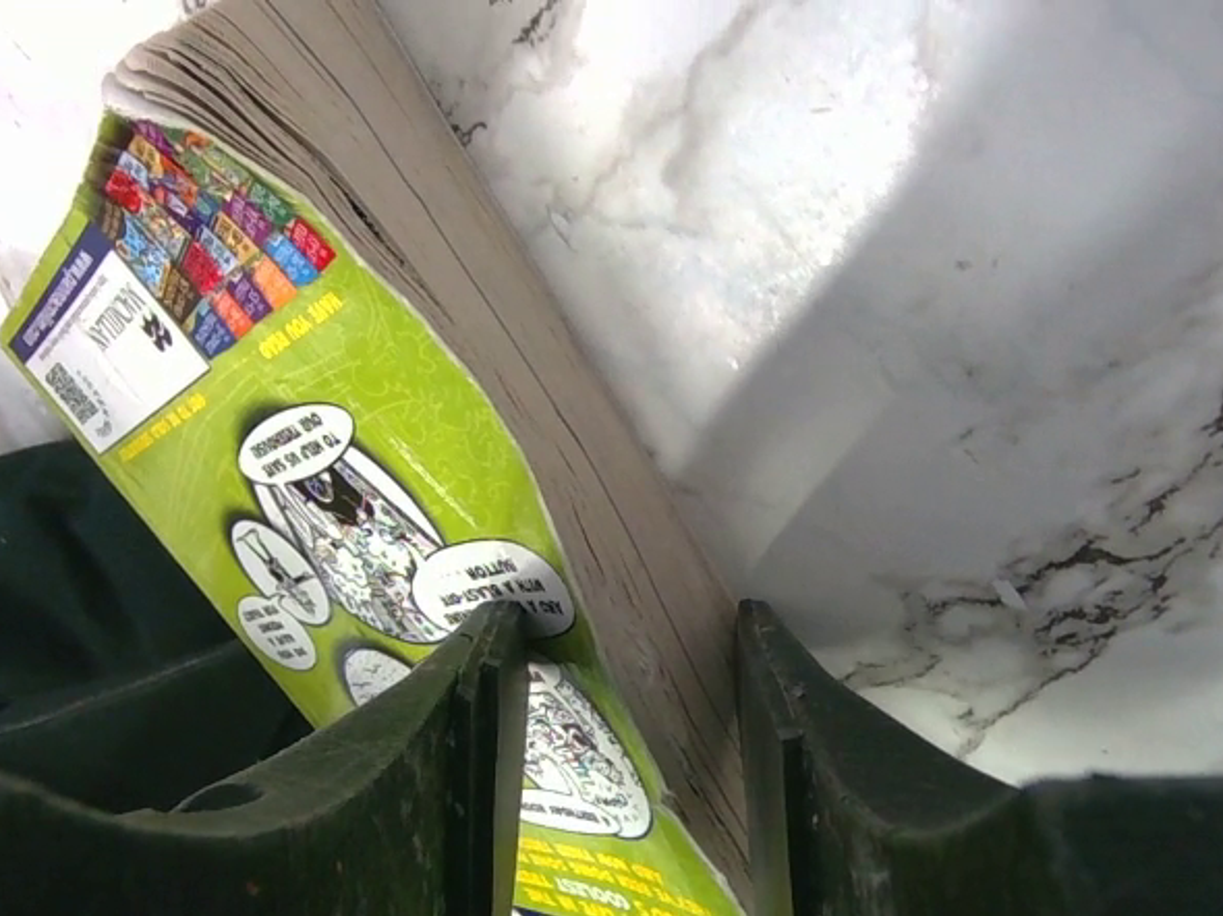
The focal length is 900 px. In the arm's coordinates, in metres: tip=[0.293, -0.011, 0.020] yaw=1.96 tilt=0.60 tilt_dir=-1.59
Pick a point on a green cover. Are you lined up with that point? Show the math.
Green cover: pixel (297, 440)
Spot straight below the gripper: (634, 616)
Gap right in the picture: about -0.053 m
Gap up in the picture: about 0.026 m
Picture right, in the arm's axes = (cos(yaw), sin(yaw)) = (cos(1.96), sin(1.96)) = (-0.379, 0.925)
Picture up, in the arm's axes = (-sin(yaw), cos(yaw)) = (-0.925, -0.379)
Move = gap right * picture right + gap up * picture up = -0.053 * (-0.379, 0.925) + 0.026 * (-0.925, -0.379) = (-0.004, -0.059) m
New position = tip + move = (0.293, -0.011) + (-0.004, -0.059) = (0.289, -0.070) m
Length of the move = sqrt((-0.004)^2 + (-0.059)^2) = 0.059 m
Lined up (within 0.02 m)? 0.059 >= 0.02, so no
